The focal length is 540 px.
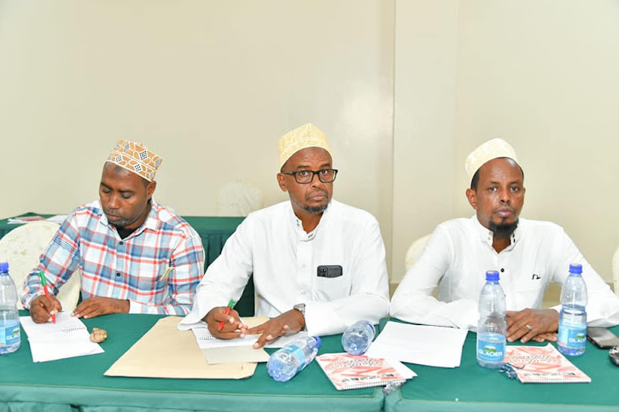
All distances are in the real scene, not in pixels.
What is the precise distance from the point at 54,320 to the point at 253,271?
0.89 m

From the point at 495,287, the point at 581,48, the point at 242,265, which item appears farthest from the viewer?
the point at 581,48

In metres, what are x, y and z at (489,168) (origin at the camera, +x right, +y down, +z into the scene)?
(0.78, -0.16, 2.36)

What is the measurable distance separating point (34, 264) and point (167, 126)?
9.92 ft

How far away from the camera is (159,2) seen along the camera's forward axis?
562 centimetres

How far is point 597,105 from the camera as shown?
208 inches

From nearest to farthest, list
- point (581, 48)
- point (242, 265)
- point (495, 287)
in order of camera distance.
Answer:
point (495, 287), point (242, 265), point (581, 48)

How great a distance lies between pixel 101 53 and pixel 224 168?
1.77 meters

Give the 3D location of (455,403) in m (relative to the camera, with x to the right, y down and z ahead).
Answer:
(0.39, 0.53, 1.46)

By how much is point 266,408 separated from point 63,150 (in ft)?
17.1

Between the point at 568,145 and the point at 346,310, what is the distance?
423cm

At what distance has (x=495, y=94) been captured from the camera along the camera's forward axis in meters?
5.37

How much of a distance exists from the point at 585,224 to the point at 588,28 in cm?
191

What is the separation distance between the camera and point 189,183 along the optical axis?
5851 mm

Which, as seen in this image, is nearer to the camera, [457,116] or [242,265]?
[242,265]

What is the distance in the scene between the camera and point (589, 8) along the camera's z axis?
5.19m

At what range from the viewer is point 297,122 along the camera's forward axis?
5710mm

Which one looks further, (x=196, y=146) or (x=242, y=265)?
(x=196, y=146)

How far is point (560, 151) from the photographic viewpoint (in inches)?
212

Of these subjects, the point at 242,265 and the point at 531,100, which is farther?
the point at 531,100

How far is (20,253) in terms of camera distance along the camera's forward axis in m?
2.97

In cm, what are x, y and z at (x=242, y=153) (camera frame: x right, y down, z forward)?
(-71, -56, 577)

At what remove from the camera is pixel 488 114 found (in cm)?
540
